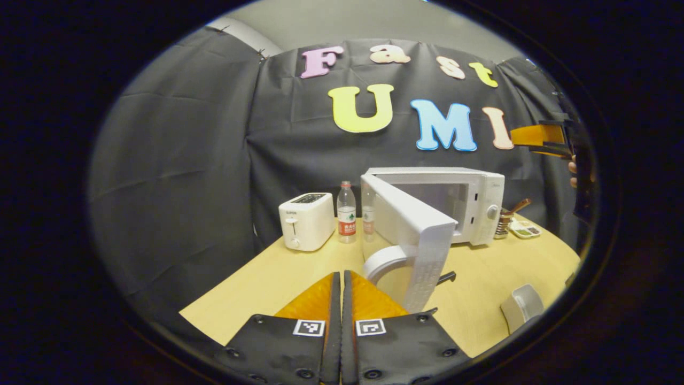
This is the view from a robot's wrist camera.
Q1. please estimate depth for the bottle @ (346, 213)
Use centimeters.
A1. 59 cm

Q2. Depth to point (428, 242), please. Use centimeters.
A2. 11 cm

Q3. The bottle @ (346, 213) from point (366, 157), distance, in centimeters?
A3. 37 cm

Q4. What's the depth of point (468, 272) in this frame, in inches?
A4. 13 in

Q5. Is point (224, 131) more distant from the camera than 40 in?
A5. no

